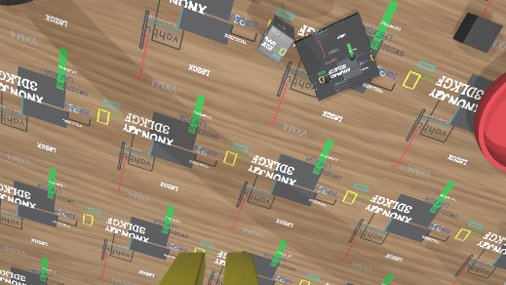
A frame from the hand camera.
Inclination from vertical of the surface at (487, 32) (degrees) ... 90
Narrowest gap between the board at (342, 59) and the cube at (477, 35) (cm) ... 7.8
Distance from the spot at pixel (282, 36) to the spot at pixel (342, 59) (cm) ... 9.3
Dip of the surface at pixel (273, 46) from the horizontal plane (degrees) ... 0
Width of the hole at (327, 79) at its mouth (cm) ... 0.8
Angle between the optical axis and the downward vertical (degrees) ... 24
